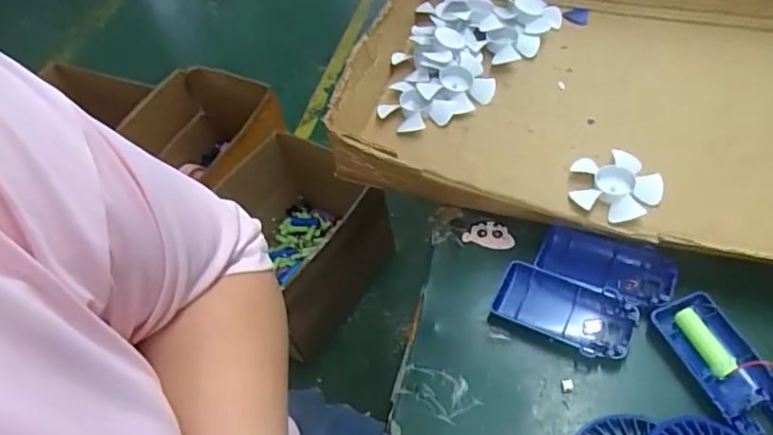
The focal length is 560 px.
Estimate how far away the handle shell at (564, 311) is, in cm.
38.8
